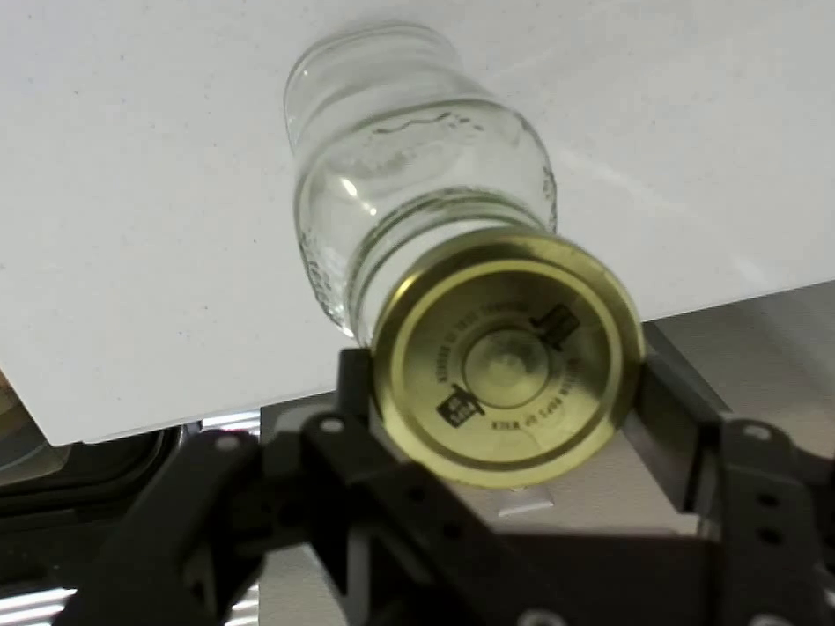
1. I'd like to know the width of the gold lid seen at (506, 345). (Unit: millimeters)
It's about 64 millimeters across.
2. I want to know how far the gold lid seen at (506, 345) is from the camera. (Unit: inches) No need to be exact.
6 inches, roughly.
